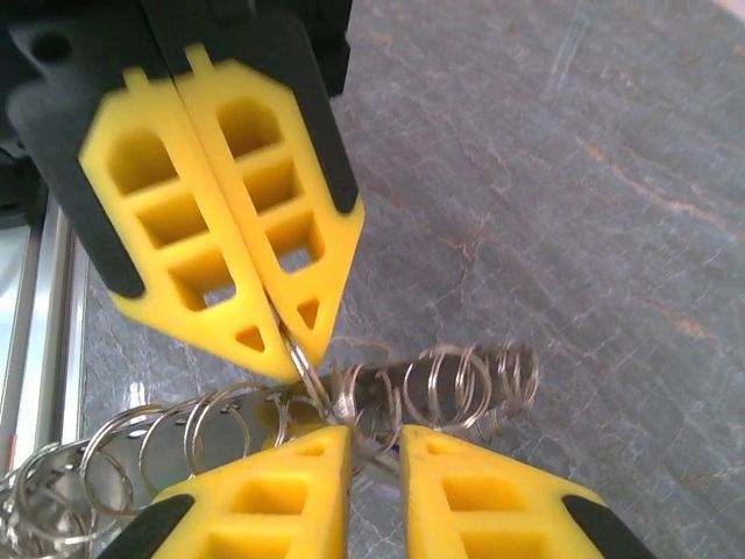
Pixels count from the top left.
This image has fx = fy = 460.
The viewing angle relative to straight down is 34 deg.
